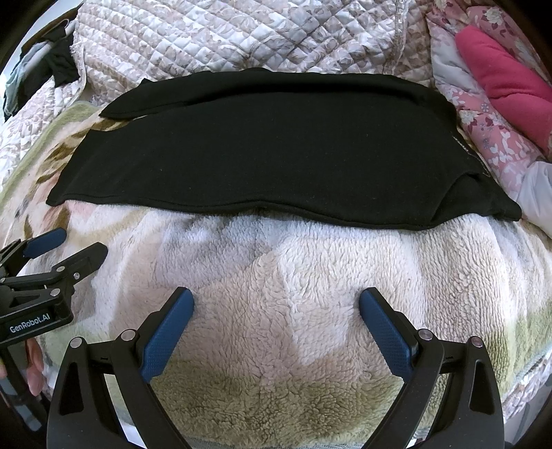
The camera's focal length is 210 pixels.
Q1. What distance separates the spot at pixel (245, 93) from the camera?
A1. 22.3 centimeters

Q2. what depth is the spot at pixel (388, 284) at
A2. 10.7 centimeters

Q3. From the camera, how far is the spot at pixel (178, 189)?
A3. 14.4 centimeters

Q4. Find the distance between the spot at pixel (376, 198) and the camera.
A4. 12.1 centimeters

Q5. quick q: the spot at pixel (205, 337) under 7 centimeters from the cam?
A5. No

